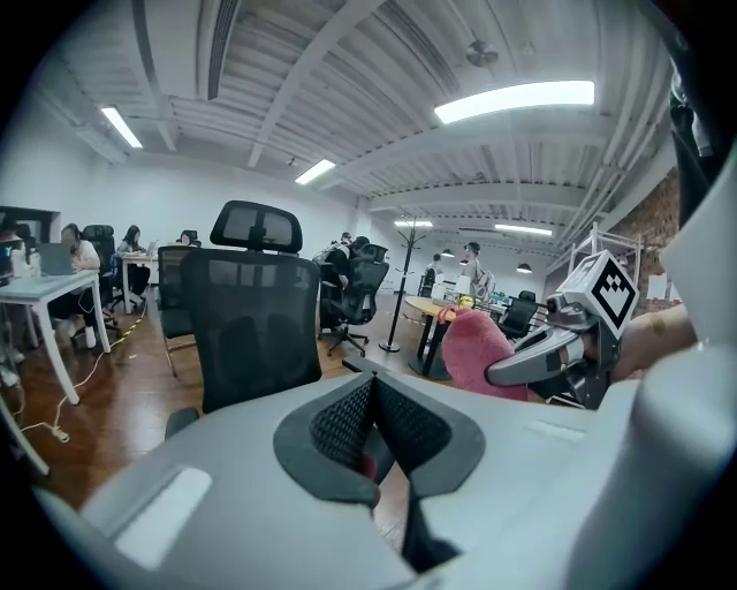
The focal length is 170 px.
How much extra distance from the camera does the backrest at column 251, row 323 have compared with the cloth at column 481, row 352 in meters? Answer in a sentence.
The backrest at column 251, row 323 sits 0.35 meters further back.
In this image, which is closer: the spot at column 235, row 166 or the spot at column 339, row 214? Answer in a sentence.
The spot at column 235, row 166 is nearer the lens.
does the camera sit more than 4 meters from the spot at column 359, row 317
No
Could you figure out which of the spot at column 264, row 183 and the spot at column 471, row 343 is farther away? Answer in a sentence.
The spot at column 264, row 183 is the more distant one.
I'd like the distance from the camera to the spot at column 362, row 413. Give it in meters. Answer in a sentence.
It's about 0.09 meters away.
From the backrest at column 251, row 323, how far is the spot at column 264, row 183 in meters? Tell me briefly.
Around 3.98 meters, point to point.
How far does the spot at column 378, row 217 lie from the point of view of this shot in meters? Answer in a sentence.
The spot at column 378, row 217 sits about 5.21 meters away.
